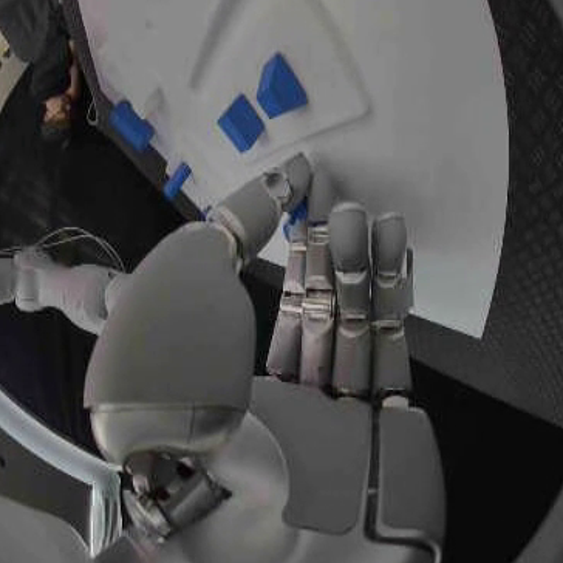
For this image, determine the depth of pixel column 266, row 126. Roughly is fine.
roughly 11 cm
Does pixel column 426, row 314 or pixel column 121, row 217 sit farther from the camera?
pixel column 121, row 217
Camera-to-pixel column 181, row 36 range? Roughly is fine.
roughly 8 cm
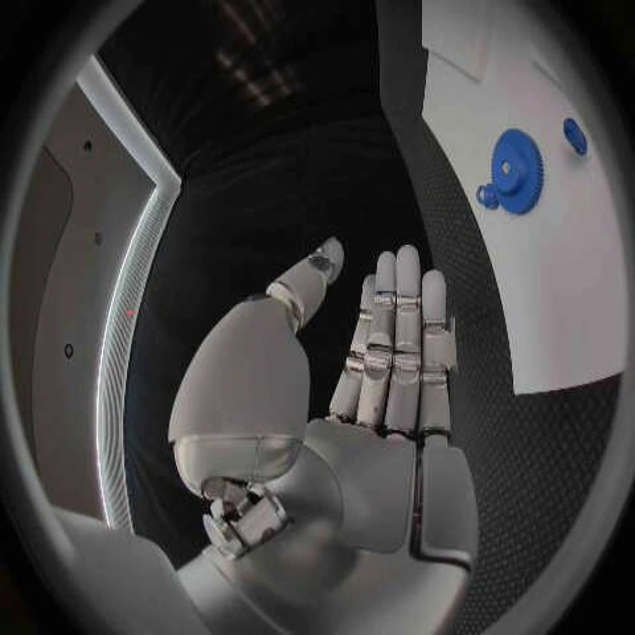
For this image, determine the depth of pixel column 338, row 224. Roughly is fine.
roughly 70 cm
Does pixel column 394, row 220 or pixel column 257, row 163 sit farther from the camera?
pixel column 257, row 163
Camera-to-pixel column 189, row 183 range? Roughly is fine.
roughly 113 cm
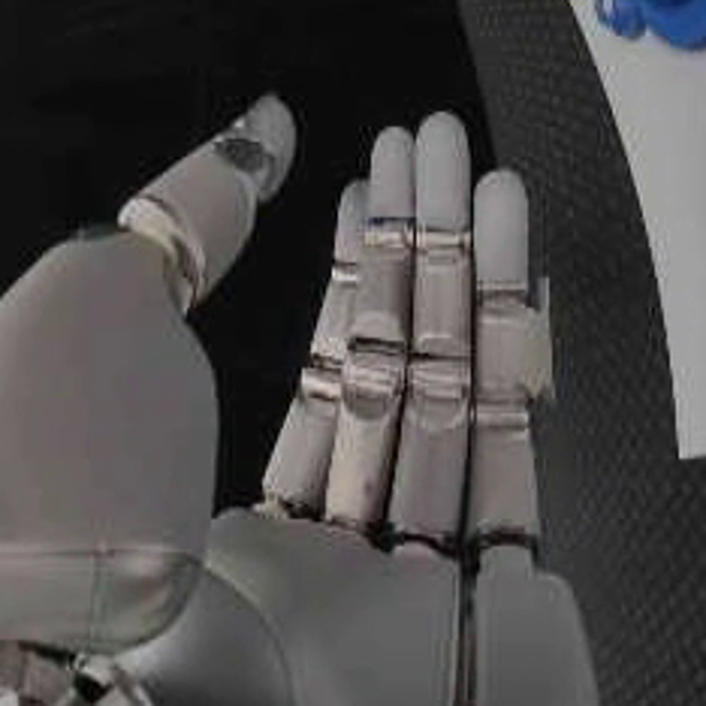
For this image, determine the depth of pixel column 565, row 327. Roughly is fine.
roughly 28 cm
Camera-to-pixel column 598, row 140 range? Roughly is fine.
roughly 22 cm
